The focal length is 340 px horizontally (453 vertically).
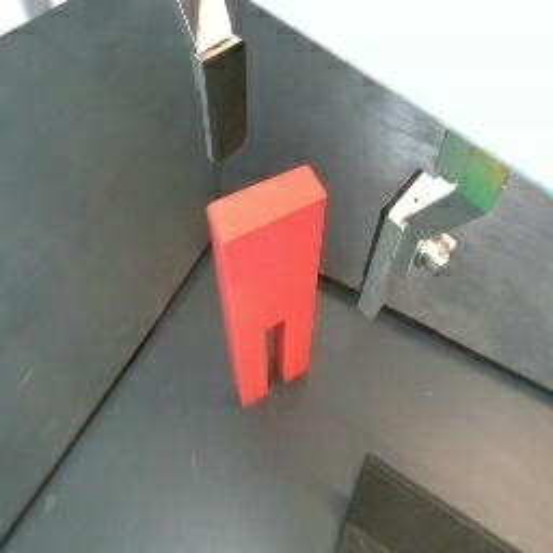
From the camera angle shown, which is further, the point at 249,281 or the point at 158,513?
the point at 158,513

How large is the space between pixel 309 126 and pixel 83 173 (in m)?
0.217

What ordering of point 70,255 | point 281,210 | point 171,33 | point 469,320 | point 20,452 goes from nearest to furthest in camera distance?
point 281,210 → point 20,452 → point 70,255 → point 469,320 → point 171,33

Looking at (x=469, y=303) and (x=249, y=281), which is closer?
(x=249, y=281)

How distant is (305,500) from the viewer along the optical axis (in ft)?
0.828

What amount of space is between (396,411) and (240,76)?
24.0cm

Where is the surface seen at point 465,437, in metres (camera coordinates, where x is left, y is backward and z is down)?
(-0.159, -0.273, 0.097)

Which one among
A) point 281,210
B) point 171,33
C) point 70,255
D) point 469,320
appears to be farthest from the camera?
point 171,33

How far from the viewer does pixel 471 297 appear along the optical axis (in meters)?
0.299

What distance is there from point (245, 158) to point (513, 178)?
25.4 cm

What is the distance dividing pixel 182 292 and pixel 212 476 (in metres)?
0.143

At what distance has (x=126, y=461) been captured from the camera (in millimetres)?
268

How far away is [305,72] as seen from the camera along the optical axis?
1.129ft

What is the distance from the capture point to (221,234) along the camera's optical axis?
0.175 m

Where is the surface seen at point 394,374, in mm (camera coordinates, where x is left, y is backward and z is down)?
(-111, -301, 64)

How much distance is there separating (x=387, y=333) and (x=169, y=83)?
294mm

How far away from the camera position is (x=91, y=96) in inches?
11.93

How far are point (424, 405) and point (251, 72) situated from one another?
301mm

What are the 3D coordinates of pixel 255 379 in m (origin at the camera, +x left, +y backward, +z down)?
(0.011, -0.267, 0.059)

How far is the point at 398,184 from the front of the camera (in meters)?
0.321

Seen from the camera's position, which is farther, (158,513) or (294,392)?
(294,392)

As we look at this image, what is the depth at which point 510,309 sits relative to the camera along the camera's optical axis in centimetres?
28.9

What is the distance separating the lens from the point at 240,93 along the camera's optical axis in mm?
135
